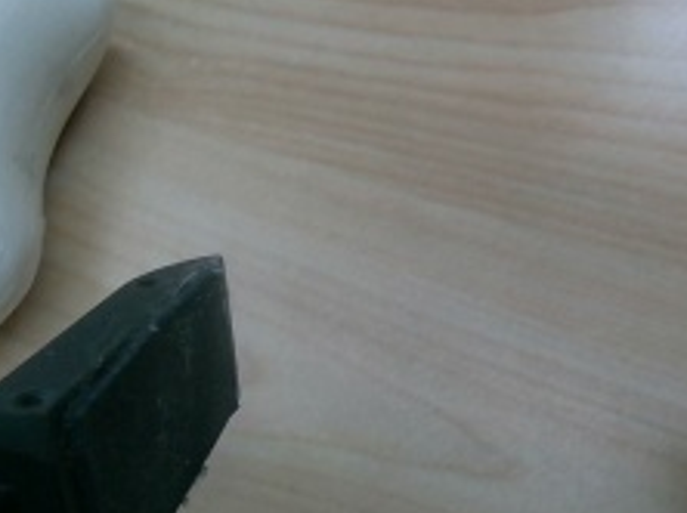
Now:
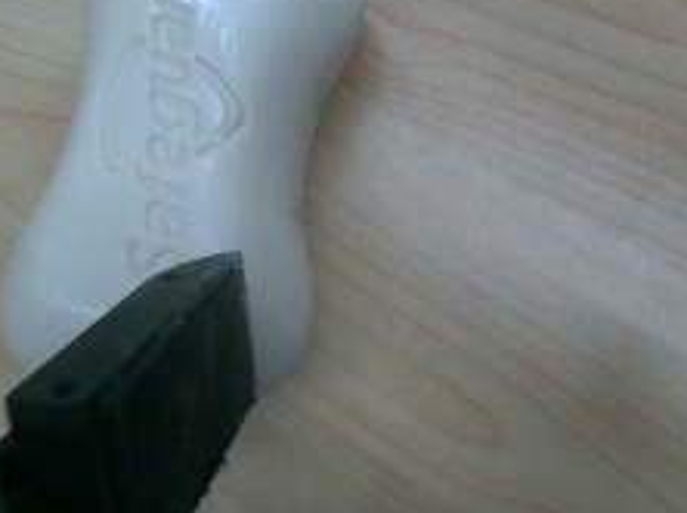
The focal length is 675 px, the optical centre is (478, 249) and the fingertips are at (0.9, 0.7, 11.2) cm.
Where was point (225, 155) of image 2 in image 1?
out of view
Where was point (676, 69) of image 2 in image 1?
[415, 52]
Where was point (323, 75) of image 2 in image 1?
[61, 58]
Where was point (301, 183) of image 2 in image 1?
[41, 153]
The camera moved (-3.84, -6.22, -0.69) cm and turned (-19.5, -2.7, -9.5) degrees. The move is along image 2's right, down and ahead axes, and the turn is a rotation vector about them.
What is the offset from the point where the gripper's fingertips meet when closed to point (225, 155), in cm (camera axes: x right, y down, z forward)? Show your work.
Same point in image 1: out of view, so can't triangulate
Estimated depth ≈ 10.7 cm
Right of the camera = (x - centre x) * depth / focal length = (225 - 478) * 10.7 / 675 = -4.0 cm
Down from the camera = (y - centre y) * depth / focal length = (155 - 249) * 10.7 / 675 = -1.5 cm
Offset = (right, down, depth) - fingertips = (-4.0, -1.5, 10.7) - (0.9, 0.7, 11.2) = (-4.9, -2.2, -0.5) cm
Between the fingers? no
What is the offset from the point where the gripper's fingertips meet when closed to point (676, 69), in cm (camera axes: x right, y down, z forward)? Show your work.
Same point in image 1: (415, 52)
Lens distortion: small
Without the rotation = (415, 52) rotated by (19.5, 2.7, 9.5) degrees = (499, -242)
Parallax in y = -242 - 69 = -311 px
Pixels from centre = -242 - 249 = -491 px
Depth = (focal length * move down - pixels from centre * move ahead) / parallax = (675 * (-6.22) - (-491) * (-0.69)) / (-311) = (-4198.5 - 338.79) / (-311) = -4537.29 / (-311) = 14.6 cm
Right of the camera = (x - centre x) * depth / focal length = (676 - 478) * 14.6 / 675 = 4.3 cm
Down from the camera = (y - centre y) * depth / focal length = (69 - 249) * 14.6 / 675 = -3.9 cm
Offset = (right, down, depth) - fingertips = (4.3, -3.9, 14.6) - (0.9, 0.7, 11.2) = (3.4, -4.6, 3.4) cm
Between the fingers? no
